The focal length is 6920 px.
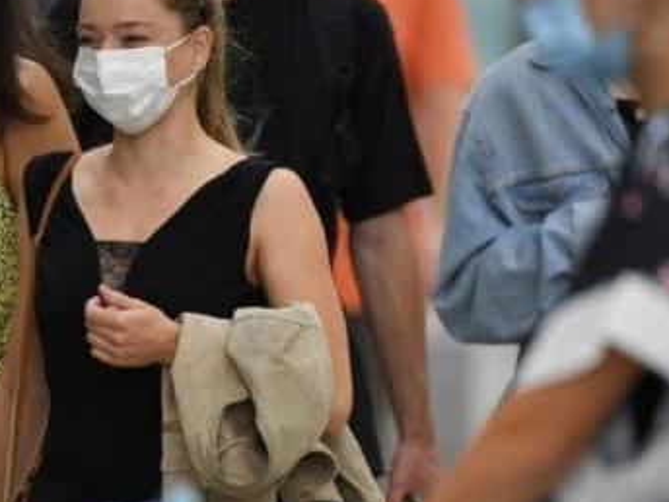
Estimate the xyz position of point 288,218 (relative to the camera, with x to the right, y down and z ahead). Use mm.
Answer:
(-67, -47, 10095)

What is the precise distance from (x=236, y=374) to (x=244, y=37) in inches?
75.1

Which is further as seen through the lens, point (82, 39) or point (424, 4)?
point (424, 4)

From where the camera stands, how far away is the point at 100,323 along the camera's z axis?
32.3 ft

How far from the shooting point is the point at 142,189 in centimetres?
1025

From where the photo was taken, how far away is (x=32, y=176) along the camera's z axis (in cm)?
1055

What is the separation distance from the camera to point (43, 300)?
1016cm

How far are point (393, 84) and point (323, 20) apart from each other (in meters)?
0.19

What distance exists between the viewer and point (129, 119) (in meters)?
10.2

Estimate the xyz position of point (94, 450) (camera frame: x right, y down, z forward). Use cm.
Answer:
(-35, 29, 1006)

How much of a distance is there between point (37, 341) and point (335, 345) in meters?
0.50

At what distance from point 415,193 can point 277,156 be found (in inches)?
17.0

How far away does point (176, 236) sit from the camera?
10.1m

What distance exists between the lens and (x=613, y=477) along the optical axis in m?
7.11

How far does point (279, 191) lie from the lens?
1012 centimetres

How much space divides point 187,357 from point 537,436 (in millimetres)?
2819

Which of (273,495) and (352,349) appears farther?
(352,349)

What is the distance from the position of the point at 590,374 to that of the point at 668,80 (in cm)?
47

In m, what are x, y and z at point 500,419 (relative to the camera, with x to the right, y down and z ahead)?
(0.17, 0.17, 7.09)

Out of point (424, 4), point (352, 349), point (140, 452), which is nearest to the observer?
point (140, 452)

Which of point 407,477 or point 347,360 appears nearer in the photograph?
point 347,360

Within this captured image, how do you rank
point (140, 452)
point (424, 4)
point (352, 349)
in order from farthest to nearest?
point (424, 4) > point (352, 349) > point (140, 452)

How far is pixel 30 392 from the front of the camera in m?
10.5
